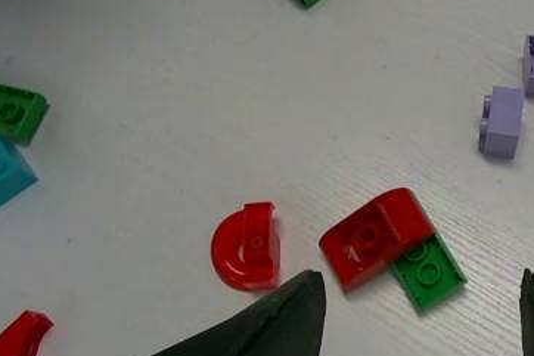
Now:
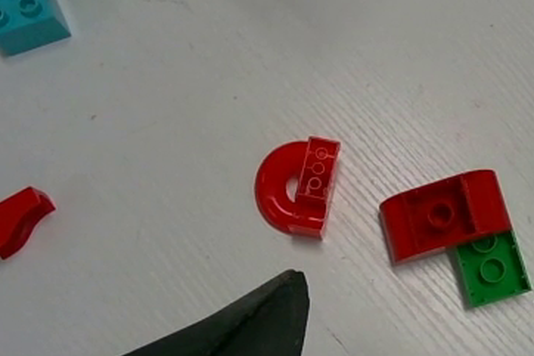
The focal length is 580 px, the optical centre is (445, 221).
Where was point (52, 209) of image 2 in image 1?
[50, 324]
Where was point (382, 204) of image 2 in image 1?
[320, 243]
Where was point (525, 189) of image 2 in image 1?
[447, 196]
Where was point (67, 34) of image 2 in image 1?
[35, 179]
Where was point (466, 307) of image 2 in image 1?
[418, 313]
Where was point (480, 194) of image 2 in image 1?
[396, 210]
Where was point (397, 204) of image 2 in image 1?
[331, 239]
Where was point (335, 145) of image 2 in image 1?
[267, 205]
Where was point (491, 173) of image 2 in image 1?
[404, 190]
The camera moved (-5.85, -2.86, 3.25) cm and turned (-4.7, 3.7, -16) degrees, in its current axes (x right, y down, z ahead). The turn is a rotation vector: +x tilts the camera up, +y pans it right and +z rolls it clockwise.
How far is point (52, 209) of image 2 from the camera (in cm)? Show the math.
Match in image 1: (50, 324)
Lens distortion: too large to triangulate
Depth ≈ 28.5 cm
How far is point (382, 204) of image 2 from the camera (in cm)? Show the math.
Match in image 1: (320, 243)
Lens distortion: small
Without the rotation = (320, 243) rotated by (4.7, -3.7, 16) degrees = (286, 155)
Disparity in x = 286 - 382 = -96 px
Pixels from centre = 286 - 445 = -159 px
Depth = (focal length × move right - pixels from centre × move ahead) / disparity = (580 × (-5.85) - (-159) × 3.25) / (-96) = (-3393 - (-516.75)) / (-96) = -2876.25 / (-96) = 30.0 cm
